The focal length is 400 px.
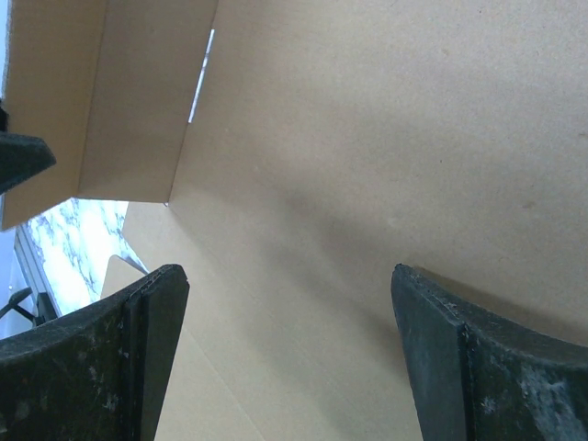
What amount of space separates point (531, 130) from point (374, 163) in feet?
0.190

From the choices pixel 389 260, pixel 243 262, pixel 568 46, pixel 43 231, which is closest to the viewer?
pixel 568 46

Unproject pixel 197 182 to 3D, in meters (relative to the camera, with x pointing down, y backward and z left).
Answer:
(-0.025, -0.259, 0.063)

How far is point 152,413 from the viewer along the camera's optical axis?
11.7cm

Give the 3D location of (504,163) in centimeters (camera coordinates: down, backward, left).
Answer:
(-1.8, -12.6, -6.8)

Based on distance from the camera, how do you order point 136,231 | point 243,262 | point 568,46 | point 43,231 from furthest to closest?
point 43,231 → point 136,231 → point 243,262 → point 568,46

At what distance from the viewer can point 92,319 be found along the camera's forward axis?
0.091 metres

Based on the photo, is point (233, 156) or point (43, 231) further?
point (43, 231)

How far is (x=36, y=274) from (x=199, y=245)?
0.444 metres

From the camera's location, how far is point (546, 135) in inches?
4.63

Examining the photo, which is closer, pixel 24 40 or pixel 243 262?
pixel 24 40

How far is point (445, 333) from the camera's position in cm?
9.3

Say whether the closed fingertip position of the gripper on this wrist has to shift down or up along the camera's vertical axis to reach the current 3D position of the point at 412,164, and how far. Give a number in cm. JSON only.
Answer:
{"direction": "up", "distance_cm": 4.1}

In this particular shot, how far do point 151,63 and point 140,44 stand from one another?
0.47 inches

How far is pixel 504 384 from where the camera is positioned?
65mm

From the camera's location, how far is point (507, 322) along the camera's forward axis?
0.089 metres

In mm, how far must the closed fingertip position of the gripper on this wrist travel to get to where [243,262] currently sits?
80

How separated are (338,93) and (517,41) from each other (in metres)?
0.073

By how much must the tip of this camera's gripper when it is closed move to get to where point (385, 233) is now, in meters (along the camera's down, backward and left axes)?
(-0.015, -0.009, -0.039)

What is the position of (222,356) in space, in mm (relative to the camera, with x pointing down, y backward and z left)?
(81, -239, 43)

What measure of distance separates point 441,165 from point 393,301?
53 millimetres

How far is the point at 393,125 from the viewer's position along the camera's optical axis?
15.5 cm

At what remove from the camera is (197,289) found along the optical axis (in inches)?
10.23

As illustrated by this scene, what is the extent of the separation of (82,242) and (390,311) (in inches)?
15.07

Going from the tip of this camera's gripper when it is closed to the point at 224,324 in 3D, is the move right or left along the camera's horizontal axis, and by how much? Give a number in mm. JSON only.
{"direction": "left", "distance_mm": 39}

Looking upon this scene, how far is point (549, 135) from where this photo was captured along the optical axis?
11.7 cm
